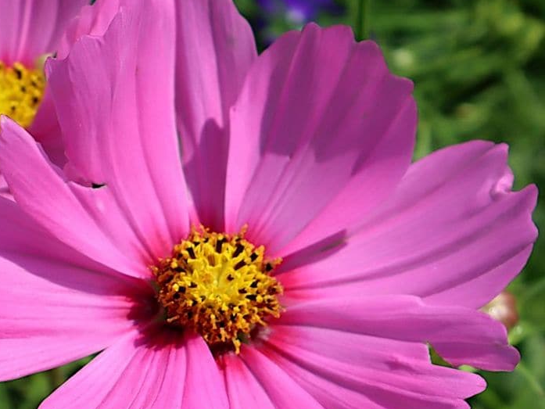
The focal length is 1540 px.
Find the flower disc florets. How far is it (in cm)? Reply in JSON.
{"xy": [218, 287], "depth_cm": 18.3}
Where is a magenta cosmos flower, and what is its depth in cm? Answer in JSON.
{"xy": [224, 250], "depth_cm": 18.9}
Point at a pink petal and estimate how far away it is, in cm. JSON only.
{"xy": [129, 119], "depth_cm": 18.0}
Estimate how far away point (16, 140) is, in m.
0.168
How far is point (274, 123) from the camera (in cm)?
18.8
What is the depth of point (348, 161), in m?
0.187
